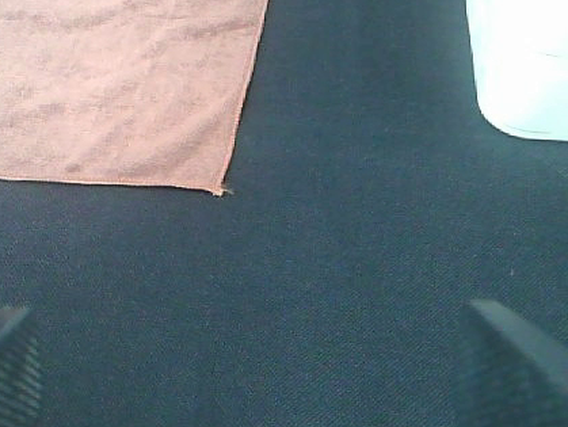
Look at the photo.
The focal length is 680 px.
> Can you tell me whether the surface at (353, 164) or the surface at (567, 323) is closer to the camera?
The surface at (567, 323).
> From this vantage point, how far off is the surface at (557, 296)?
40.9 cm from the camera.
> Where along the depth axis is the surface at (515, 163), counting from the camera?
About 46.9 cm.
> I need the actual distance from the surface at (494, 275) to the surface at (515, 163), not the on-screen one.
Around 9.4 cm.
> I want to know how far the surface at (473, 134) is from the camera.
It's roughly 48.4 cm from the lens.
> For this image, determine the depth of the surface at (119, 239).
It's 43.2 cm away.
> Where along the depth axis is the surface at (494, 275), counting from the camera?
Estimated at 41.7 cm.
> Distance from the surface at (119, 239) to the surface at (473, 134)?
About 25.4 cm.
